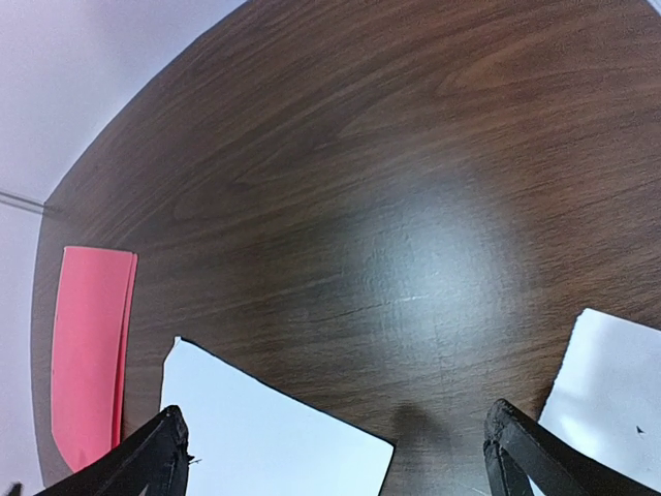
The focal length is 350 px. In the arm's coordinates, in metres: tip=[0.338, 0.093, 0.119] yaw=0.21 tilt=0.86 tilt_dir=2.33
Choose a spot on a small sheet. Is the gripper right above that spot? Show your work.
Small sheet: pixel (611, 384)
Going straight down, the gripper lands at: (427, 386)
Error right in the image ≈ 0.095 m
Error up in the image ≈ -0.008 m
Image right, in the arm's axes = (cos(yaw), sin(yaw)) = (cos(0.21), sin(0.21)) = (0.978, 0.208)
Image up, in the arm's axes = (-sin(yaw), cos(yaw)) = (-0.208, 0.978)
Move = error right × image right + error up × image up = 0.095 × (0.978, 0.208) + (-0.008) × (-0.208, 0.978) = (0.095, 0.012) m
Target = tip + move = (0.338, 0.093) + (0.095, 0.012) = (0.433, 0.105) m
Length of the move = √(0.095² + 0.012²) = 0.096 m
Lined up (within 0.02 m)? 0.096 ≥ 0.02, so no
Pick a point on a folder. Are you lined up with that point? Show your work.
Folder: pixel (88, 351)
Going straight down, the gripper lands at: (427, 386)
Error right in the image ≈ -0.418 m
Error up in the image ≈ 0.000 m
Image right, in the arm's axes = (cos(yaw), sin(yaw)) = (cos(0.21), sin(0.21)) = (0.978, 0.208)
Image up, in the arm's axes = (-sin(yaw), cos(yaw)) = (-0.208, 0.978)
Move = error right × image right + error up × image up = -0.418 × (0.978, 0.208) + 0.000 × (-0.208, 0.978) = (-0.409, -0.087) m
Target = tip + move = (0.338, 0.093) + (-0.409, -0.087) = (-0.071, 0.006) m
Length of the move = √((-0.409)² + (-0.087)²) = 0.418 m
Lined up (within 0.02 m)? 0.418 ≥ 0.02, so no
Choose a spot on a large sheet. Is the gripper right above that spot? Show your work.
Large sheet: pixel (269, 444)
Going straight down, the gripper lands at: (427, 386)
Error right in the image ≈ -0.109 m
Error up in the image ≈ -0.046 m
Image right, in the arm's axes = (cos(yaw), sin(yaw)) = (cos(0.21), sin(0.21)) = (0.978, 0.208)
Image up, in the arm's axes = (-sin(yaw), cos(yaw)) = (-0.208, 0.978)
Move = error right × image right + error up × image up = -0.109 × (0.978, 0.208) + (-0.046) × (-0.208, 0.978) = (-0.097, -0.068) m
Target = tip + move = (0.338, 0.093) + (-0.097, -0.068) = (0.241, 0.025) m
Length of the move = √((-0.097)² + (-0.068)²) = 0.118 m
Lined up (within 0.02 m)? 0.118 ≥ 0.02, so no
